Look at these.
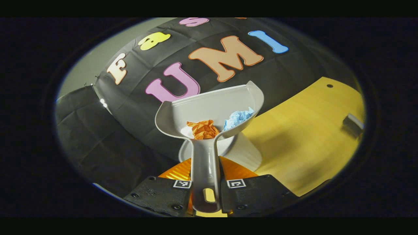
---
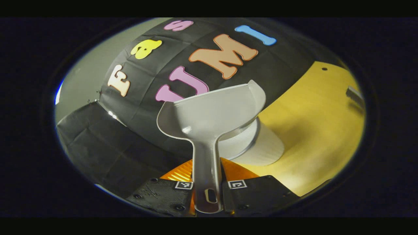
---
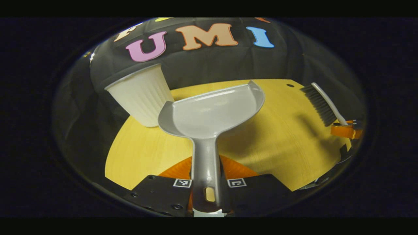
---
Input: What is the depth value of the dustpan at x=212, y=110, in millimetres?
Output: ~197 mm
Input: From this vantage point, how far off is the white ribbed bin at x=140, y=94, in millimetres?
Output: ~215 mm
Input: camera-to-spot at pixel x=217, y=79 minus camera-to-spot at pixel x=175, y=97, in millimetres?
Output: ~99 mm
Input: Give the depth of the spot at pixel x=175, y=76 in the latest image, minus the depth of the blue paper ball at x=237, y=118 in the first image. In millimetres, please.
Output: 334 mm
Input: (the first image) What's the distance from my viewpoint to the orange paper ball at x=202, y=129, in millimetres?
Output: ~178 mm
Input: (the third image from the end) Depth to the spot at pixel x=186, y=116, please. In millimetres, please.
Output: ~206 mm
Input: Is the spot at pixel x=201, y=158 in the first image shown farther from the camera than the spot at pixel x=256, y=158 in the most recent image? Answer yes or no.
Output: No
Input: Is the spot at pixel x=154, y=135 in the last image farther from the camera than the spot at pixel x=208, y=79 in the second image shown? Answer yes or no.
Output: No
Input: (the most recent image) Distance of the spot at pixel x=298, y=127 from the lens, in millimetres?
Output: ~205 mm
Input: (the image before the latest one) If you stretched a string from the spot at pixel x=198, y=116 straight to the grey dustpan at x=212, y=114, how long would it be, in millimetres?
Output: ~28 mm
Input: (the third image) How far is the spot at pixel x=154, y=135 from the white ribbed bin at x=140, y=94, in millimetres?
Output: ~136 mm
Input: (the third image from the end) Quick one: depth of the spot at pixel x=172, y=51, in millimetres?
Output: ~376 mm
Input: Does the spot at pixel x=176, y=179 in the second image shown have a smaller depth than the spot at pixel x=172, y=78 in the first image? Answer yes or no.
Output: Yes
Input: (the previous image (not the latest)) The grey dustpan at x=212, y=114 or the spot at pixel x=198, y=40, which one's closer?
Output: The grey dustpan at x=212, y=114
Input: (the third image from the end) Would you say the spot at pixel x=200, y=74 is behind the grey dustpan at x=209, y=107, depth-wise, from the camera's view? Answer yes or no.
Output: Yes
